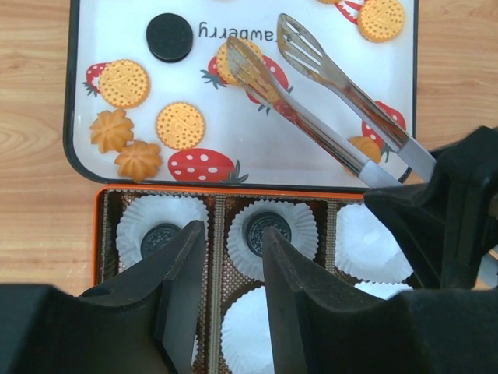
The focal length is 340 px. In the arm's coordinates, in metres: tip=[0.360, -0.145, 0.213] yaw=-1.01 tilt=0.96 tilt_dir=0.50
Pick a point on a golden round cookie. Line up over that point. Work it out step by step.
Golden round cookie: at (124, 82)
Going straight down, the gripper lands at: (217, 225)
Offset right in the picture ≈ -0.095 m
Offset up in the picture ≈ 0.136 m
Picture right, in the arm's axes = (cos(yaw), sin(yaw)) = (cos(-1.01), sin(-1.01)) = (0.532, -0.847)
Picture up, in the arm's axes = (-sin(yaw), cos(yaw)) = (0.847, 0.532)
Move = offset right × picture right + offset up × picture up = -0.095 × (0.532, -0.847) + 0.136 × (0.847, 0.532) = (0.065, 0.153) m
Target = tip + move = (0.360, -0.145) + (0.065, 0.153) = (0.425, 0.008) m
Distance to move = √(0.065² + 0.153²) = 0.166 m
Lined up to begin with (within 0.02 m)? 0.166 ≥ 0.02, so no
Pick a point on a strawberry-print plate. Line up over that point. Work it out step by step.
Strawberry-print plate: at (254, 152)
Going straight down, the gripper lands at: (217, 225)
Offset right in the picture ≈ 0.037 m
Offset up in the picture ≈ 0.075 m
Picture right, in the arm's axes = (cos(yaw), sin(yaw)) = (cos(-1.01), sin(-1.01)) = (0.532, -0.847)
Picture up, in the arm's axes = (-sin(yaw), cos(yaw)) = (0.847, 0.532)
Move = offset right × picture right + offset up × picture up = 0.037 × (0.532, -0.847) + 0.075 × (0.847, 0.532) = (0.083, 0.009) m
Target = tip + move = (0.360, -0.145) + (0.083, 0.009) = (0.443, -0.136) m
Distance to move = √(0.083² + 0.009²) = 0.083 m
Lined up to begin with (within 0.02 m)? 0.083 ≥ 0.02, so no
